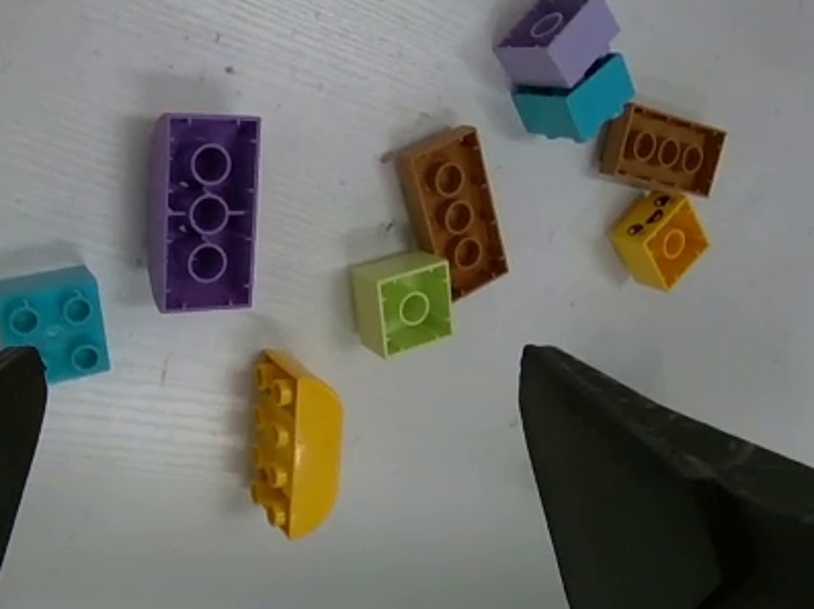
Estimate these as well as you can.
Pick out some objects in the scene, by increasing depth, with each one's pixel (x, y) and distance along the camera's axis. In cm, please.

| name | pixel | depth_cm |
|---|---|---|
| purple toy brick | [204, 171] | 26.2 |
| yellow toy brick | [298, 417] | 28.1 |
| lime green toy brick | [402, 302] | 30.0 |
| blue toy brick | [579, 113] | 30.4 |
| brown toy brick | [443, 177] | 31.4 |
| brown toy brick | [650, 148] | 35.1 |
| yellow toy brick | [661, 236] | 35.7 |

